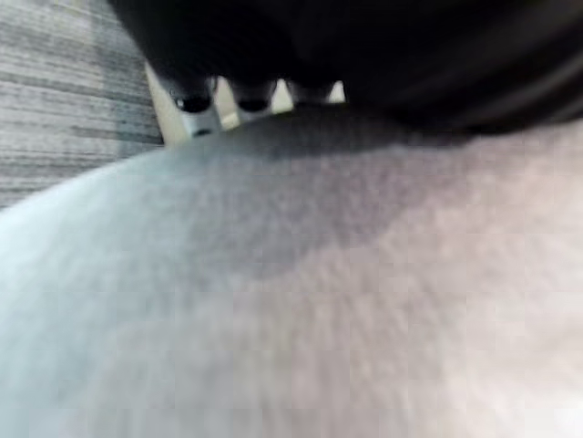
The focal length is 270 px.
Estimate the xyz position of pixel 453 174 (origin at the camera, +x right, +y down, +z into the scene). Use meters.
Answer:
(0.040, -0.014, 0.072)

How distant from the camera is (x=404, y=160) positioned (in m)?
0.07

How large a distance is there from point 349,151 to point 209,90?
0.04m

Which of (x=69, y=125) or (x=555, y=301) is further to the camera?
(x=69, y=125)

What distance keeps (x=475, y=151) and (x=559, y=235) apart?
29mm

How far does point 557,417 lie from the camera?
0.04 meters

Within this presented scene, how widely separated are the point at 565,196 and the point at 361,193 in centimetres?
5.4

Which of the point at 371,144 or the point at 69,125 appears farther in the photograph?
the point at 69,125

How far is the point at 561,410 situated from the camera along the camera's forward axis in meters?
0.04

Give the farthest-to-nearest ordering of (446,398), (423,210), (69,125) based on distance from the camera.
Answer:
(69,125) → (423,210) → (446,398)

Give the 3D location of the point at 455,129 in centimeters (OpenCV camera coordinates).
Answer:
(4.5, -2.8, 7.9)

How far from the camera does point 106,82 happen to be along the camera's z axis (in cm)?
34.0

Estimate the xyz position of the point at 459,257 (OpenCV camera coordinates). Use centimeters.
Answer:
(3.6, 0.7, 6.2)

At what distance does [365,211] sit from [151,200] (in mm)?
51

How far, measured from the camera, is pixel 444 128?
78 millimetres

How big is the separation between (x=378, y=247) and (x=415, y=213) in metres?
0.01

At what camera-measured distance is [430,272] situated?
0.06m

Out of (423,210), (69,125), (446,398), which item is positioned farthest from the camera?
(69,125)

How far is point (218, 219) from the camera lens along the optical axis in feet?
0.21

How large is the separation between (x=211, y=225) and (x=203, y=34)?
35 mm

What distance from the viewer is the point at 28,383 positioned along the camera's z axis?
0.04m

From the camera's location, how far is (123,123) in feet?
1.14
